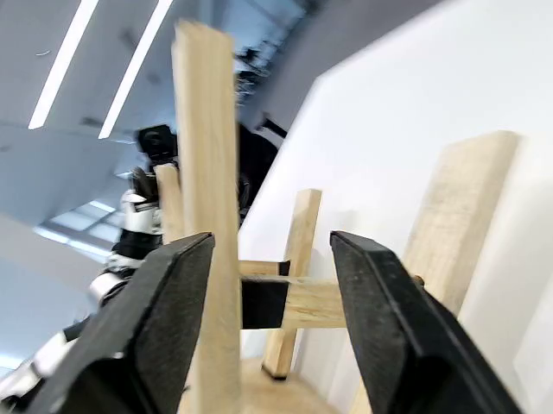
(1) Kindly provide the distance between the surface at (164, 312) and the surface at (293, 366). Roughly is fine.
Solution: Around 0.33 metres.
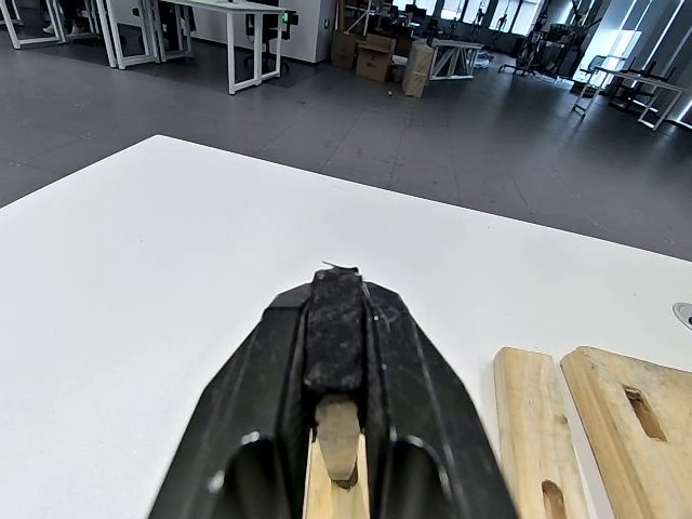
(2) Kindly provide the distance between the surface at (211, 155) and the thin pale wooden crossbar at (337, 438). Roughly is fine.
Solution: Around 0.47 metres.
